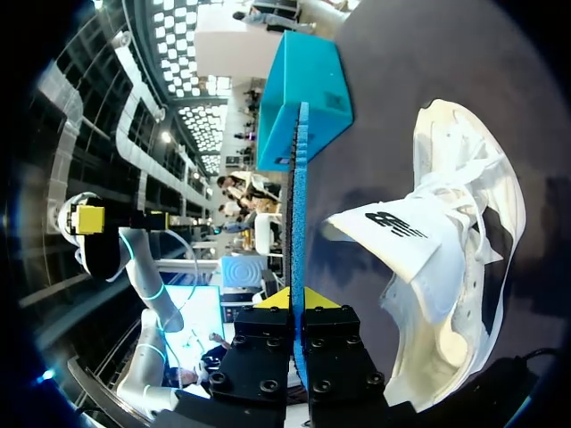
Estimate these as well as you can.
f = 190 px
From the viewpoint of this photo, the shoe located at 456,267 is 5.8 centimetres away.
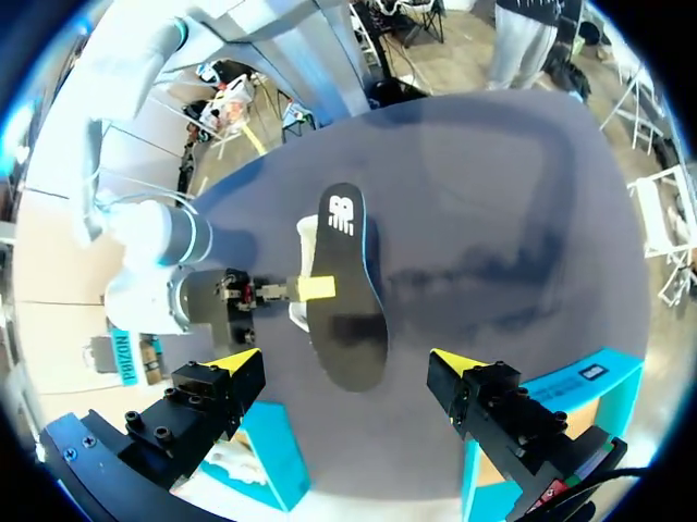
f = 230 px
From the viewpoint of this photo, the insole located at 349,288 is 24.7 centimetres away.
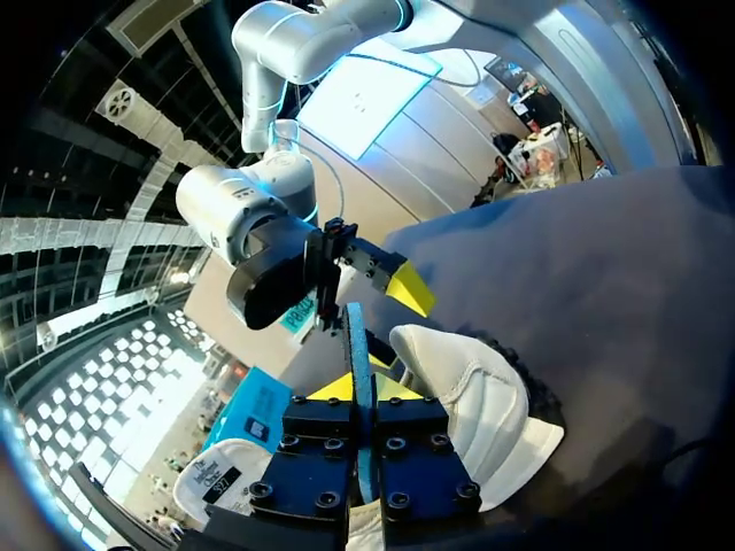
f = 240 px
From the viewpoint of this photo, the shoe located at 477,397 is 9.5 centimetres away.
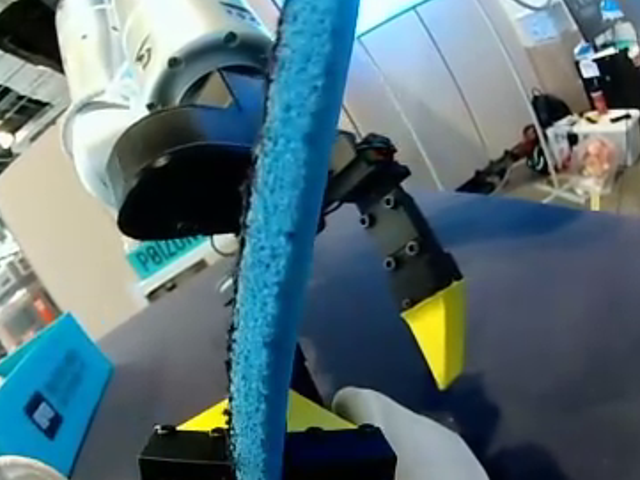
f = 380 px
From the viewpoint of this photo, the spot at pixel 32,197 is 197.5 centimetres away.
